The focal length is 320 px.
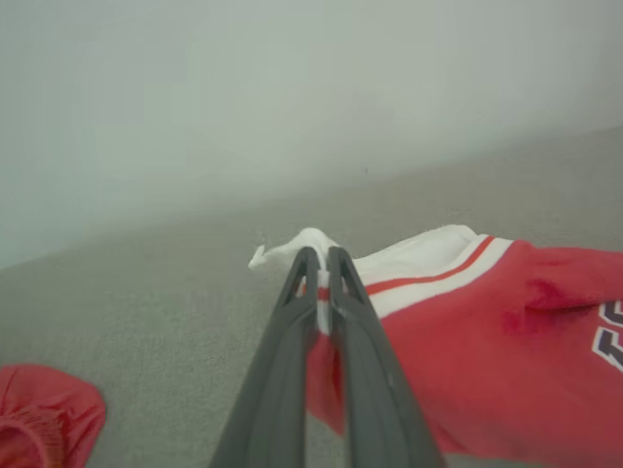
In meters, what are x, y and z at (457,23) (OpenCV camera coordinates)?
(0.204, -0.296, 0.436)

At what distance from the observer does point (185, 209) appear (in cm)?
49.0

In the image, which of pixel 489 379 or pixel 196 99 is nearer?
pixel 489 379

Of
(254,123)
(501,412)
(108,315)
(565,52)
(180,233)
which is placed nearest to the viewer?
(501,412)

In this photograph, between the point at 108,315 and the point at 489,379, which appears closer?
the point at 489,379

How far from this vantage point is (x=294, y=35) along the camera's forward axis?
0.390 meters

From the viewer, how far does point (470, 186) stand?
0.370 m

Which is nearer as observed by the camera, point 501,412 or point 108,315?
point 501,412

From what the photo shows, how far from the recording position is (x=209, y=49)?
1.226 feet

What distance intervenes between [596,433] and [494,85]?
20.42 inches

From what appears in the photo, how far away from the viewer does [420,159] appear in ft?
1.852

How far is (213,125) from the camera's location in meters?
0.426

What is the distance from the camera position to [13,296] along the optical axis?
0.899 ft

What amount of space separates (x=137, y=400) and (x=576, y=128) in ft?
2.800

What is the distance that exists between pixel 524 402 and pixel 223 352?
0.197 meters

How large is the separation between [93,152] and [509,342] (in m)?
0.500

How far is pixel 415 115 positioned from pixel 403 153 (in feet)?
0.213

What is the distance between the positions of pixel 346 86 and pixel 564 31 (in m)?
0.378

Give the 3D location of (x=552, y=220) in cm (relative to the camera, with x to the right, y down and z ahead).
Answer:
(24.7, -1.4, 31.2)

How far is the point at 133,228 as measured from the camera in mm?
481

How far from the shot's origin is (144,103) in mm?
385

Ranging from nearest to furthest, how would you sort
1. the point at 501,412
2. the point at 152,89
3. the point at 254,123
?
the point at 501,412
the point at 152,89
the point at 254,123

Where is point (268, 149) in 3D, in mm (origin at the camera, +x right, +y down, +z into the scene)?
(-64, -126, 471)
